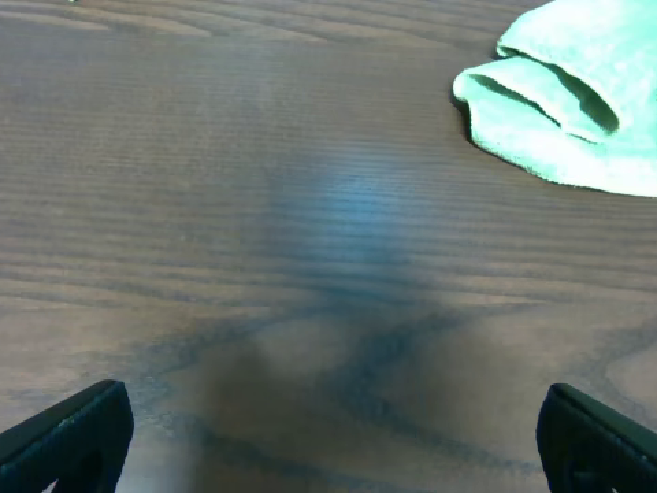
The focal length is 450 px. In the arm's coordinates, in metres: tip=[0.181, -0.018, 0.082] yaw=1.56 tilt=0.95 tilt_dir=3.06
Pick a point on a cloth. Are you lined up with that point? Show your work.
Cloth: at (617, 100)
Going straight down, the gripper lands at: (302, 442)
Offset right in the image: about 0.169 m
Offset up in the image: about 0.178 m
Image right, in the arm's axes = (cos(yaw), sin(yaw)) = (cos(1.56), sin(1.56)) = (0.011, 1.000)
Image up, in the arm's axes = (-sin(yaw), cos(yaw)) = (-1.000, 0.011)
Move = offset right * image right + offset up * image up = 0.169 * (0.011, 1.000) + 0.178 * (-1.000, 0.011) = (-0.176, 0.171) m
New position = tip + move = (0.181, -0.018) + (-0.176, 0.171) = (0.005, 0.153) m
Length of the move = sqrt((-0.176)^2 + 0.171^2) = 0.245 m
Lined up (within 0.02 m)? 0.245 >= 0.02, so no
